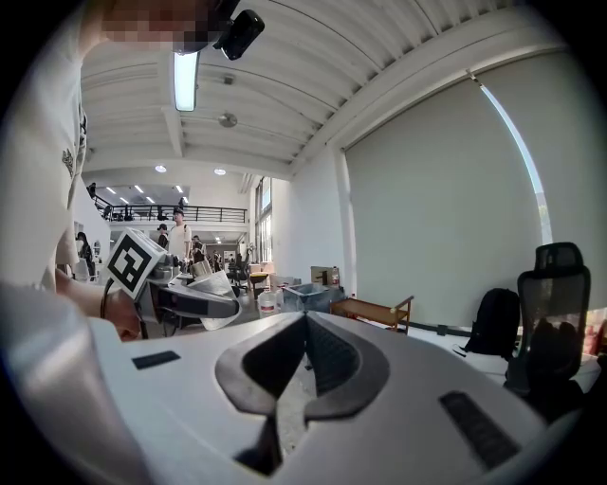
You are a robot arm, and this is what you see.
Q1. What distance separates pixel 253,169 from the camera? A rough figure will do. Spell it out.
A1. two hundred forty-one centimetres

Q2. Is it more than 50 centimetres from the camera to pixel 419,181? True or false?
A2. true

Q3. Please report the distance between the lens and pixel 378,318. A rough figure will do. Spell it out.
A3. ninety-five centimetres

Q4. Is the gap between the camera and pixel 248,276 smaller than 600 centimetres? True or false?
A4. true

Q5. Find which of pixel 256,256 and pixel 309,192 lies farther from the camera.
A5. pixel 256,256

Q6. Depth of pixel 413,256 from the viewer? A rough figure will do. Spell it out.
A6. one hundred sixteen centimetres

